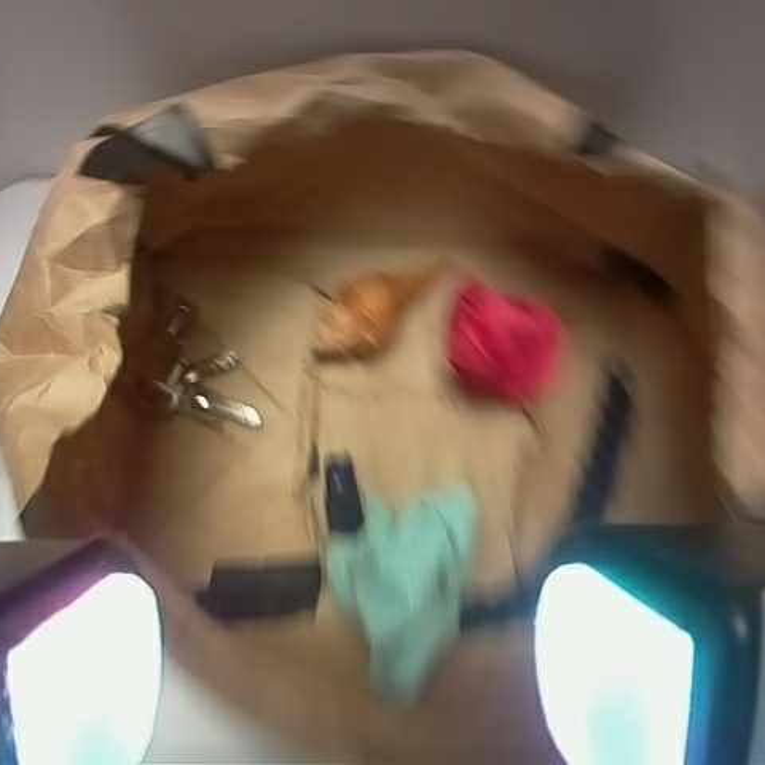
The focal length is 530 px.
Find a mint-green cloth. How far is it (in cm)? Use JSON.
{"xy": [408, 576], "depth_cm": 18.5}
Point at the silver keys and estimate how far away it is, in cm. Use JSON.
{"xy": [230, 410], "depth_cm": 24.7}
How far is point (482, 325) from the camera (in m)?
0.219
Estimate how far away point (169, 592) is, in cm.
23.1
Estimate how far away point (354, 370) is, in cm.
25.6
